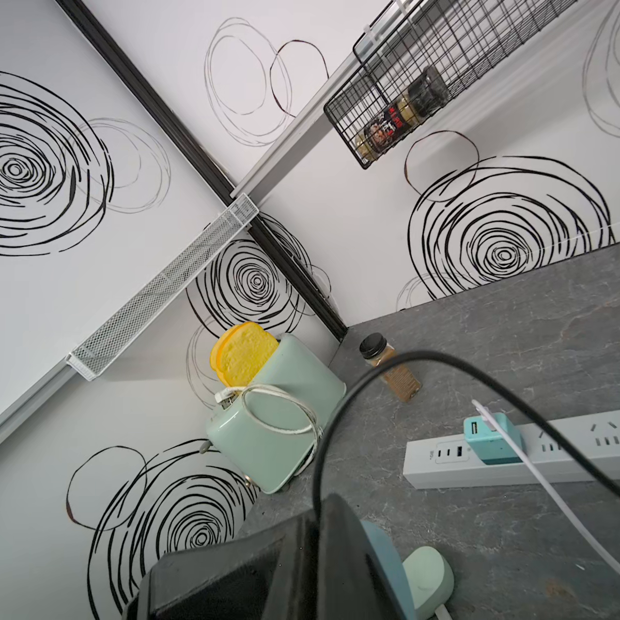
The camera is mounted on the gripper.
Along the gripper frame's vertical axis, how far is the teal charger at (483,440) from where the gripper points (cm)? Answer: down by 18.3 cm
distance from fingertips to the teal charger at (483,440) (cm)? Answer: about 32.7 cm
